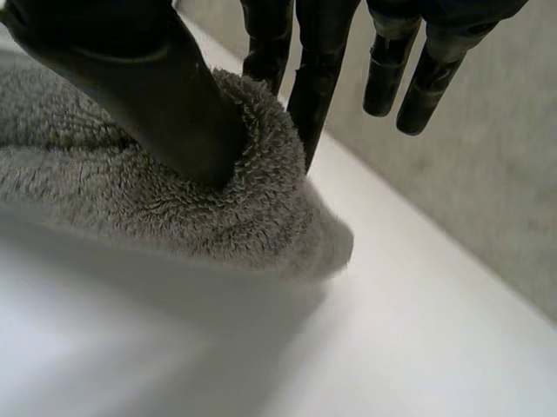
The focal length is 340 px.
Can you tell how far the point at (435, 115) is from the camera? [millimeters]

approx. 617 mm

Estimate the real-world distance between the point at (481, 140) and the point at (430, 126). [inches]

approx. 3.5 in

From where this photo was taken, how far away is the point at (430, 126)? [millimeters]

approx. 625 mm

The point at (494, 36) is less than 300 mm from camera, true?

no

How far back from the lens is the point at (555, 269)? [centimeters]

approx. 54.2 cm

